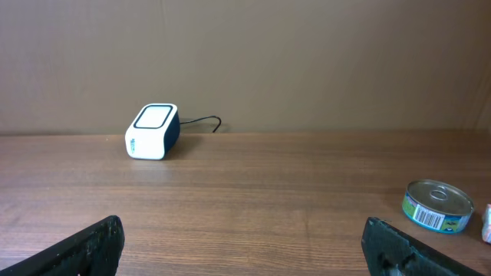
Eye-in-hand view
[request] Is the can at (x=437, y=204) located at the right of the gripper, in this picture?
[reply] yes
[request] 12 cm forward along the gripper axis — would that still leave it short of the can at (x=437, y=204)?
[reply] yes
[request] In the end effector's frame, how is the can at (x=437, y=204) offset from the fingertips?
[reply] right by 25.9 cm, down by 14.8 cm and forward by 19.3 cm
